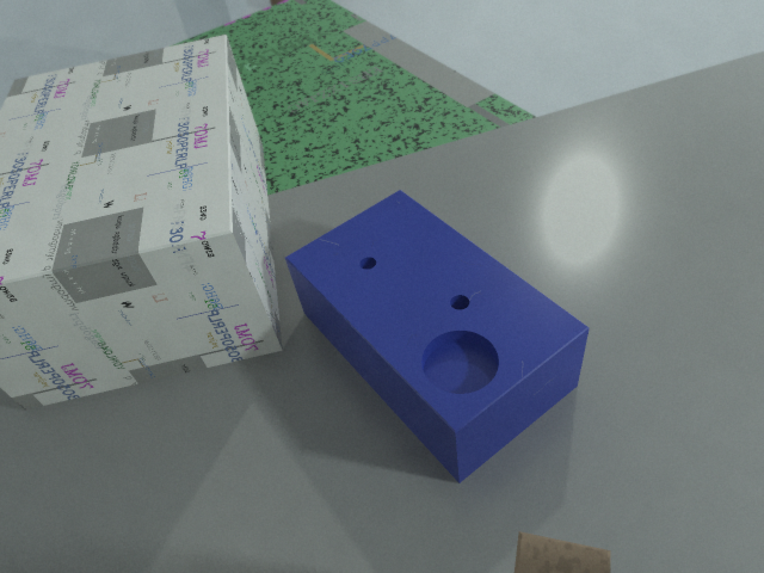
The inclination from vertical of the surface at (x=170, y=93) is 90 degrees.
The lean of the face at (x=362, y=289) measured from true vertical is 90 degrees.
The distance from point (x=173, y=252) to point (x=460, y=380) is 0.11 meters.
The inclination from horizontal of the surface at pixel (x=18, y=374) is 90 degrees.
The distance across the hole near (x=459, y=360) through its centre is 0.03 meters.
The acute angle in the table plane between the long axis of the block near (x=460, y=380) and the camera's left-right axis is 53 degrees.
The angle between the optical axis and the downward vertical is 43 degrees.
